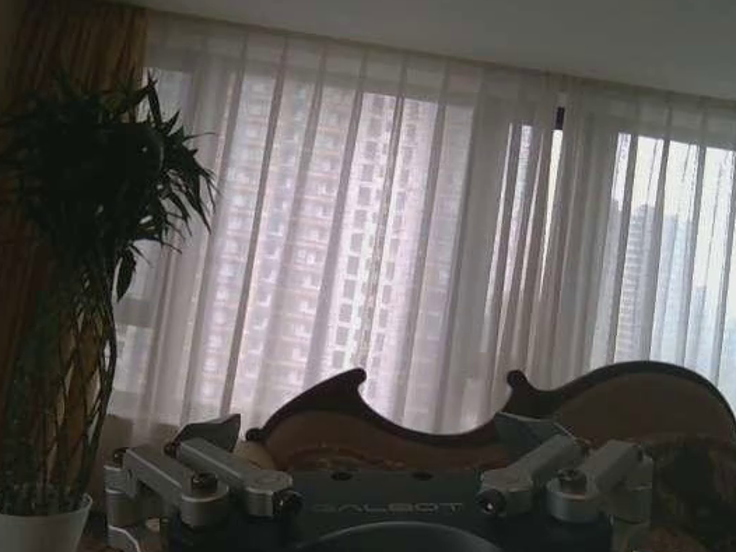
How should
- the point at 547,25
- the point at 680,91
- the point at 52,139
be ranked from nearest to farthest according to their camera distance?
the point at 52,139
the point at 547,25
the point at 680,91

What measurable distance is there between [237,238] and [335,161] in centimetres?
56.6

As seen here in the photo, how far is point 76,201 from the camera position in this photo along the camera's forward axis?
1.649 meters

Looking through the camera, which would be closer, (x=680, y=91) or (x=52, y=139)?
(x=52, y=139)

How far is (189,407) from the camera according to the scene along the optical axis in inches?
93.36

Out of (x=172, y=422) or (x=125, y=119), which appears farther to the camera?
(x=172, y=422)

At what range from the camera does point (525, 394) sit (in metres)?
1.907

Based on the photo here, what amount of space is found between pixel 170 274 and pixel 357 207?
90.0 centimetres

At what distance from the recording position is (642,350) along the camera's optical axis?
2.557 m

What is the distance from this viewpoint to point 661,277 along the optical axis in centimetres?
260.4

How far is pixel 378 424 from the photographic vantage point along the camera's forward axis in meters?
1.840

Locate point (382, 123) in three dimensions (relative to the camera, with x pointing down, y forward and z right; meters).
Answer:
(-0.699, 2.570, 0.066)

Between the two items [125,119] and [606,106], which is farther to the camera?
[606,106]

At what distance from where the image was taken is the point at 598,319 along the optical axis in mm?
2560

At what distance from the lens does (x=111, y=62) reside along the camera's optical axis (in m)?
2.378

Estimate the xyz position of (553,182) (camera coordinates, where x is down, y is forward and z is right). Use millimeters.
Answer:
(-433, 2617, 857)

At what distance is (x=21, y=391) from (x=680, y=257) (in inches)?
107.56

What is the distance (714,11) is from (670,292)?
1.215 metres

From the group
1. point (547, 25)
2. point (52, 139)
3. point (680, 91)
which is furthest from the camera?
point (680, 91)

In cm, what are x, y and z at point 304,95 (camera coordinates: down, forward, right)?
(-82.9, 256.0, -29.4)

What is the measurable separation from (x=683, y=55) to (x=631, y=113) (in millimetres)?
509

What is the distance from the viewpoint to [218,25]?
2556mm

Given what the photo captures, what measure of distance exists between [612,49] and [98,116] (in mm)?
1884
